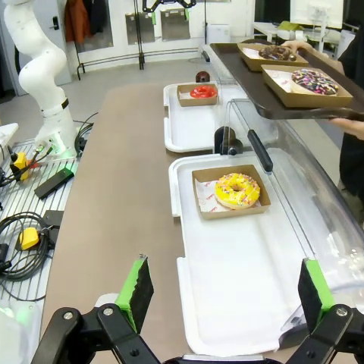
### Can I get the width of the yellow donut at (236, 189) (millimeters)?
About 90 millimeters.

### How far does the table at (83, 212) lie from the point of view of this shot (millimeters)?
About 565 millimeters.

### Estimate depth: the yellow donut at (236, 189). Answer in millimeters.
About 569 millimeters.

